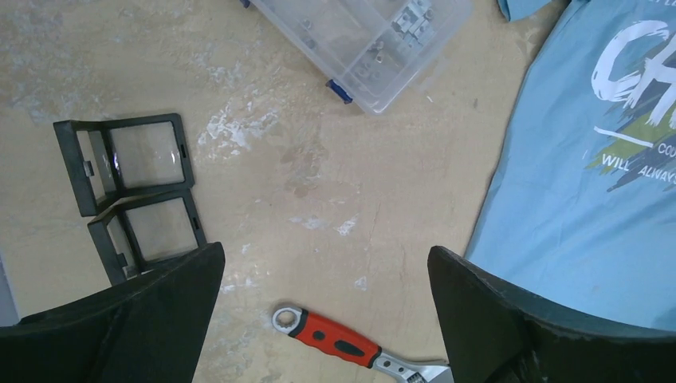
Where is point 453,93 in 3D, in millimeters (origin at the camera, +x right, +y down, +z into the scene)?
(119, -105, 364)

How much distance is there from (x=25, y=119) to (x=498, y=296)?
0.39m

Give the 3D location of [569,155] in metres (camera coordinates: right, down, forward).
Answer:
(0.269, -0.044, 0.404)

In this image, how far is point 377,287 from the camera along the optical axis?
1.291 feet

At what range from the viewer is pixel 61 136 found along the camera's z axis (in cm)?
23.3

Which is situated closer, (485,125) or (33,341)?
(33,341)

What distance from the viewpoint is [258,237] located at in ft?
1.17

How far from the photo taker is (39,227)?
0.32 meters

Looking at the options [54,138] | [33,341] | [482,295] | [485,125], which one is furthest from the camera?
[485,125]

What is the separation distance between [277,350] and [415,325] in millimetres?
165

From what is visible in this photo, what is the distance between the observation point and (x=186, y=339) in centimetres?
11.2

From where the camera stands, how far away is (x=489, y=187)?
39.3 cm

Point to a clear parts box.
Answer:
[375, 39]

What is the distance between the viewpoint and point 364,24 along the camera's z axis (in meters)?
0.31

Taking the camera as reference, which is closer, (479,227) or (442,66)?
(442,66)

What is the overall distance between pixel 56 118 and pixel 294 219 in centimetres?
23.0

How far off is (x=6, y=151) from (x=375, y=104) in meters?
0.33

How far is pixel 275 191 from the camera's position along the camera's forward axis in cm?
34.9

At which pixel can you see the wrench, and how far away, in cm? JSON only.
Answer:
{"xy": [335, 339], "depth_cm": 38.0}
